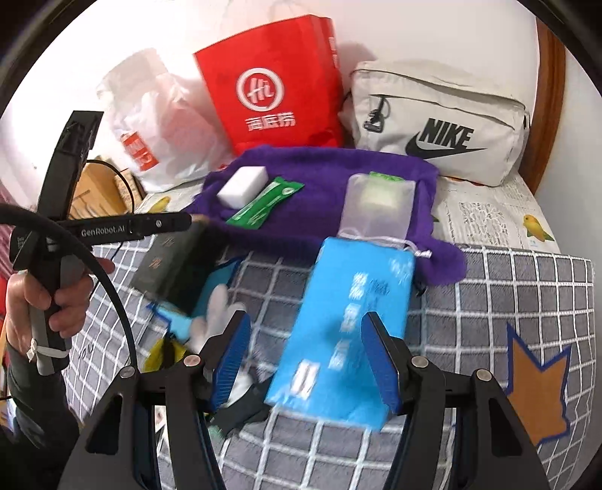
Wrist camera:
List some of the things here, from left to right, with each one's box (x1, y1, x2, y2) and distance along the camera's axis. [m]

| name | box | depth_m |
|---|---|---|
| white plastic bag | [97, 48, 231, 193] | 0.355 |
| white plush toy | [155, 284, 253, 447] | 0.222 |
| purple cloth | [185, 146, 466, 285] | 0.308 |
| red paper bag | [195, 15, 343, 154] | 0.299 |
| white box | [217, 166, 268, 210] | 0.347 |
| green packet | [226, 177, 304, 230] | 0.324 |
| blue box | [266, 238, 415, 429] | 0.149 |
| white plastic bag | [337, 174, 416, 244] | 0.270 |
| white Nike bag | [341, 60, 530, 186] | 0.255 |

